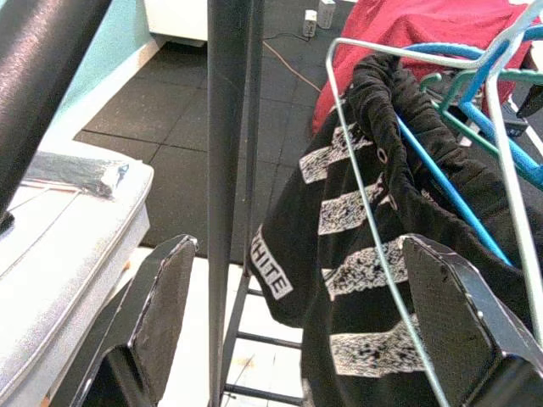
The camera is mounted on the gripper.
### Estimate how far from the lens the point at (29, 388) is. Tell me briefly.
About 531 millimetres from the camera.

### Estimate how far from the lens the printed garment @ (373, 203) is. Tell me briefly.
About 279 millimetres from the camera.

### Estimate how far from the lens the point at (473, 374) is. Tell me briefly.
About 72 millimetres from the camera.

